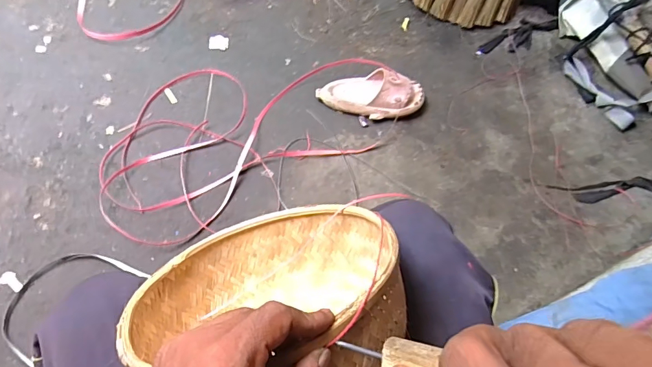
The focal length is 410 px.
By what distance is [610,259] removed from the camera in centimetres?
95.3

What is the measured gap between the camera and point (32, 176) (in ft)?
3.031

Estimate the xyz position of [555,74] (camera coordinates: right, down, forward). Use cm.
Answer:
(59.3, -28.0, 113.9)

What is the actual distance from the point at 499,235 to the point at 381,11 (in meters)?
0.719

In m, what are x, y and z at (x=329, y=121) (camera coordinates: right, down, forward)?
(0.004, -0.156, 1.063)

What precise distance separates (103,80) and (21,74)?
21.1cm

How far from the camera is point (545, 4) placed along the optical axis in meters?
1.156

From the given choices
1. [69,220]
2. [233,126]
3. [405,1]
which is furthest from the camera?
[405,1]

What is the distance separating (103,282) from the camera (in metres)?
0.420

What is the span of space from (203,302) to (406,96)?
2.509ft

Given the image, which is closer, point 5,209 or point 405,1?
point 5,209

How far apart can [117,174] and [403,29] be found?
873 mm

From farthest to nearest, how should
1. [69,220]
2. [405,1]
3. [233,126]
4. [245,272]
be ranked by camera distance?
[405,1], [233,126], [69,220], [245,272]

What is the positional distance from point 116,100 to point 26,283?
0.481 metres

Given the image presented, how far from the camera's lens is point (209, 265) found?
48.8cm

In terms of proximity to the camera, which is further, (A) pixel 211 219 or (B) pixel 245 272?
(A) pixel 211 219

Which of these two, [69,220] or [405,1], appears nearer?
[69,220]

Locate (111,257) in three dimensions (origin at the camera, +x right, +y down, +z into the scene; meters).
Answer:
(-0.462, 0.161, 0.848)

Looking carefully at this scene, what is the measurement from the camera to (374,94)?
3.447 ft

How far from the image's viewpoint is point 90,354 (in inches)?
14.62

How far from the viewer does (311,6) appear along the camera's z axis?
48.93 inches

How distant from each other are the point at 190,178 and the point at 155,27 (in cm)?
49.9

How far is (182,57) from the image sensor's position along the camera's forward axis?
110.7 centimetres
